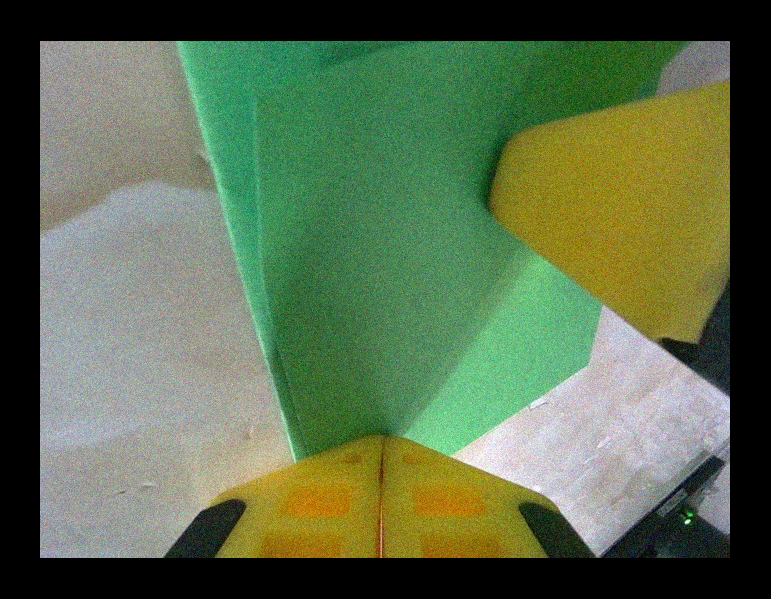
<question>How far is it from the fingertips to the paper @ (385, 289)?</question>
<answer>~4.2 cm</answer>
